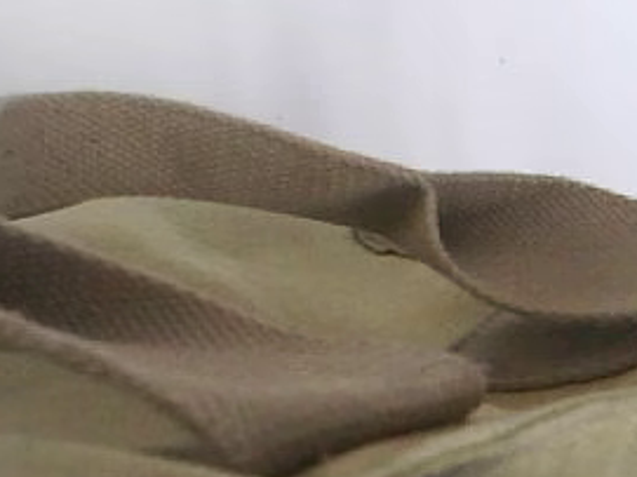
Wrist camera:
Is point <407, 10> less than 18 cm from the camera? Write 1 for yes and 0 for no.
0
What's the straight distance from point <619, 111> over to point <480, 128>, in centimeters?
About 10.2 cm
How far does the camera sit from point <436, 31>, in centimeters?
About 43.7 cm
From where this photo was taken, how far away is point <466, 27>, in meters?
About 0.450 m
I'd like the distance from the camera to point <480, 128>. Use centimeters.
About 45.0 cm
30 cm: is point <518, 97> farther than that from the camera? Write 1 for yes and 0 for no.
1
